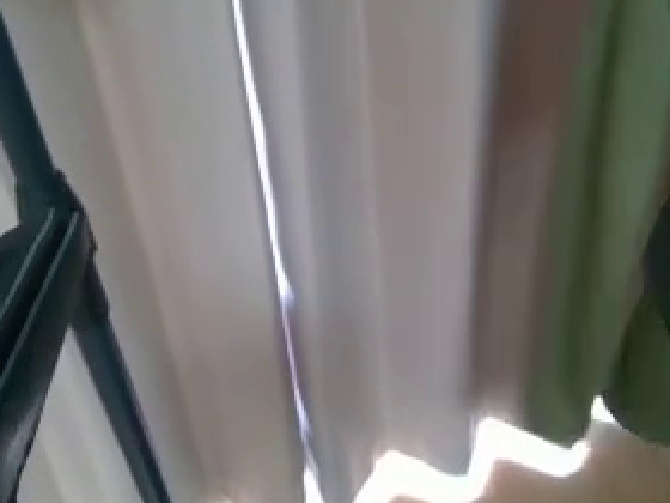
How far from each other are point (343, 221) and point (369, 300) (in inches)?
4.08

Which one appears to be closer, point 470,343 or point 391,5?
point 391,5

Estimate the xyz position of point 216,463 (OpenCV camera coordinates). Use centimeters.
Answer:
(-13.5, 24.0, 87.4)

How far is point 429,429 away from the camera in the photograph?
0.915m

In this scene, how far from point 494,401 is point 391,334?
0.192 metres

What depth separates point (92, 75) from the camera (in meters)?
0.541

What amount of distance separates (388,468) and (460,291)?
0.995 ft

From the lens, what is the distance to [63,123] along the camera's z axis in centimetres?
56.4

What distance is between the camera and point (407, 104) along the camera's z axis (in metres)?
0.637

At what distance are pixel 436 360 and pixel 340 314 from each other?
0.127 metres

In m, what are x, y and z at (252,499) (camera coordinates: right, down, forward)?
(-0.100, 0.300, 0.931)

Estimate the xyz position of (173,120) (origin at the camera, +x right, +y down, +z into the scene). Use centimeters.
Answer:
(-12.1, -9.8, 58.1)

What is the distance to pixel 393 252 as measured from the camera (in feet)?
2.412

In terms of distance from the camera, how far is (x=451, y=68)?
24.25 inches

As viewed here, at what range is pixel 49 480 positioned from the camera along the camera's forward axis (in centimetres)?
81.2

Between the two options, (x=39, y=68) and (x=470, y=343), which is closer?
(x=39, y=68)

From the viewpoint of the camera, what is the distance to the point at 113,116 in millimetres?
567

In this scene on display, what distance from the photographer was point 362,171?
67.2 cm

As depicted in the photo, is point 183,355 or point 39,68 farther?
point 183,355

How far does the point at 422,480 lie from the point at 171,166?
0.570 m

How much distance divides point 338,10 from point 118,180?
212mm
